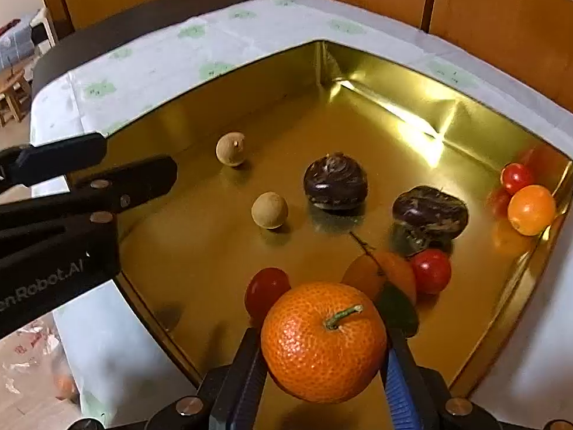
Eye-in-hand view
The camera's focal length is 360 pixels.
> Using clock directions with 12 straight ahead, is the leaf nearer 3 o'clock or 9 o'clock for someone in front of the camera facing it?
9 o'clock
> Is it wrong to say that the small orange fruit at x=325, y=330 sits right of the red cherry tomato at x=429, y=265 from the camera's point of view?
yes
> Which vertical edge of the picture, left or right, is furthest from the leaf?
left
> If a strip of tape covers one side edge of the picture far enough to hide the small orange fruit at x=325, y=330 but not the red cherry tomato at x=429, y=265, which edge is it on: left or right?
left
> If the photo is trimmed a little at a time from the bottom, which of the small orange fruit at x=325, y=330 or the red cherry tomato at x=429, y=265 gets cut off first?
the small orange fruit
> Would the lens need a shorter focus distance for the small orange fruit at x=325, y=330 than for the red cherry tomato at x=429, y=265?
yes
